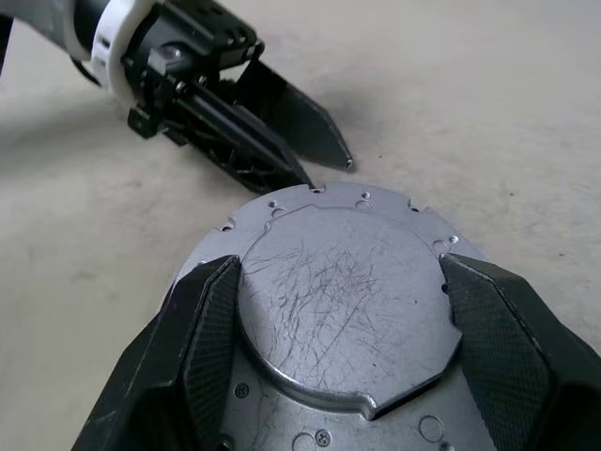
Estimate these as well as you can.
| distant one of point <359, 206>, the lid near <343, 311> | point <359, 206> |
